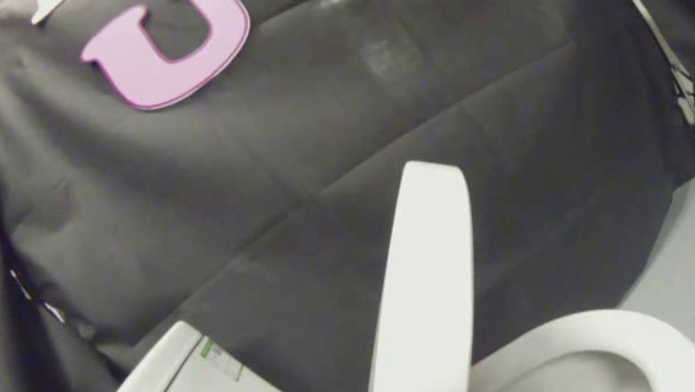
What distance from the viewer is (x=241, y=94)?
67.7 cm

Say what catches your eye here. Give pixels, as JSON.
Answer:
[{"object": "toilet lid", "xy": [420, 304]}]

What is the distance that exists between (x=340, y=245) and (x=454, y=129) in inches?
12.33

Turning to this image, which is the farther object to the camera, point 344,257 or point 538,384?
point 344,257

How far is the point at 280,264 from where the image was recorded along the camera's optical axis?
0.693 meters

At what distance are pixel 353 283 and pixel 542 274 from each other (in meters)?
0.395

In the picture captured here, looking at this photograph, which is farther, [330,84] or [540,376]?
[330,84]

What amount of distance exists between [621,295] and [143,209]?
1075mm

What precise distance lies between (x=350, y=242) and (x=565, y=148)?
0.487 m

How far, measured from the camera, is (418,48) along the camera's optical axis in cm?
70.5

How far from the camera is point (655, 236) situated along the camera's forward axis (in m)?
0.815

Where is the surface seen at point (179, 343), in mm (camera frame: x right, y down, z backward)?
(-225, 190, -448)

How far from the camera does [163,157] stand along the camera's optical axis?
669 millimetres

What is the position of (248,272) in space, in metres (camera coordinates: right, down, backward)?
(-0.179, 0.142, -0.687)

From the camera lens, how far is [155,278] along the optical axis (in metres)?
0.666

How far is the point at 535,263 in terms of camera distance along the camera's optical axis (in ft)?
2.436

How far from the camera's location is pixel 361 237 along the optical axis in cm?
70.6
